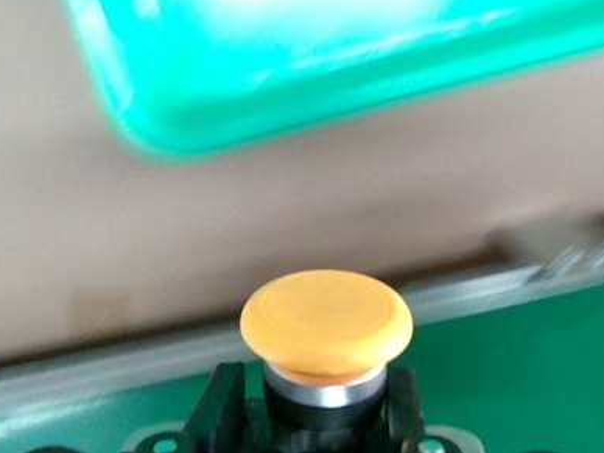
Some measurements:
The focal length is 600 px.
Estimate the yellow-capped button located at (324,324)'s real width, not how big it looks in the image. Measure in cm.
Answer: 4cm, roughly.
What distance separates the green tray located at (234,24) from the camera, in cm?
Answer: I'd say 26cm.
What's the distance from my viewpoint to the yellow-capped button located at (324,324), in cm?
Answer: About 14cm.
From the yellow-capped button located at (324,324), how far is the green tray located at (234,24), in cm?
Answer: Just about 16cm.
